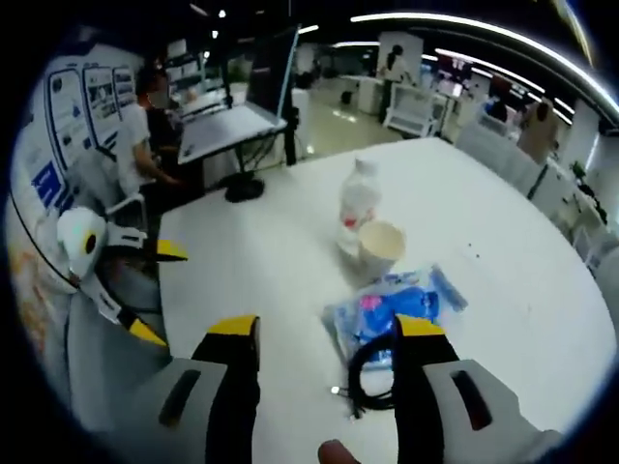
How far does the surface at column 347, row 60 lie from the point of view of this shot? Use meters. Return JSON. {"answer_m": 3.493}
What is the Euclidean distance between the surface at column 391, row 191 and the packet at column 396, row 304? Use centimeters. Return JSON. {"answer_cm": 31.6}
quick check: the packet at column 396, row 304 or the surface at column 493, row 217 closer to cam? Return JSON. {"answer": "packet at column 396, row 304"}
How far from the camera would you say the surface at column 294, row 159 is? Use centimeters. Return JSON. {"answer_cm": 67.7}
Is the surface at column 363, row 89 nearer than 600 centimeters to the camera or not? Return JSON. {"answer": true}
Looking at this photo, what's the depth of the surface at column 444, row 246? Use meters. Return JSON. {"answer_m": 0.375}
